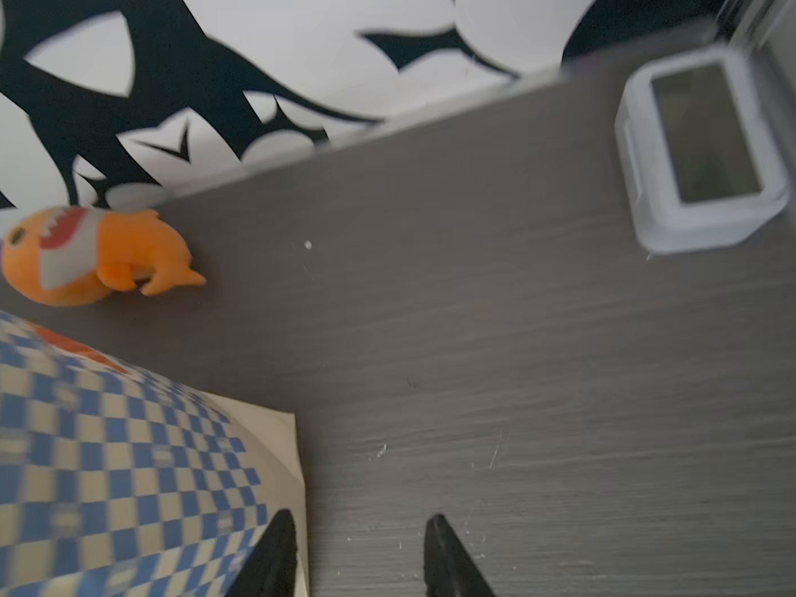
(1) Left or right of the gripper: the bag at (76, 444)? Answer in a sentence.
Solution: The side of the gripper that the bag at (76, 444) is on is the left.
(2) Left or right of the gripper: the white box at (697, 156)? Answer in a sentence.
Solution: The side of the gripper that the white box at (697, 156) is on is the right.
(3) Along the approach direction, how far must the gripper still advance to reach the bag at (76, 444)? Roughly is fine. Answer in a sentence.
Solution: Depth-wise, along the approach, the bag at (76, 444) lies in front of the fingers by 5 centimetres.
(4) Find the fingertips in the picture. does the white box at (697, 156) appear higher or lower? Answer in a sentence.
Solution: The white box at (697, 156) is higher in the picture.
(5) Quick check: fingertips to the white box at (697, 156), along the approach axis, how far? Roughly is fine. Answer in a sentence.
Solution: The approach depth from the fingertips to the white box at (697, 156) is about 23 centimetres.
